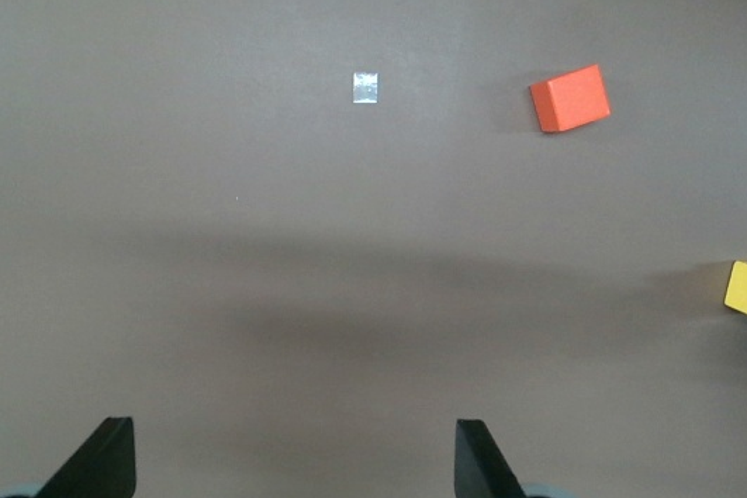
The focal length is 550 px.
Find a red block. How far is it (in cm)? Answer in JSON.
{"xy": [569, 100], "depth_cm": 50.4}
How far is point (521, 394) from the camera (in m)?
0.597
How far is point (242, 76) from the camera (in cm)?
54.5
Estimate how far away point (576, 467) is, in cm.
61.0
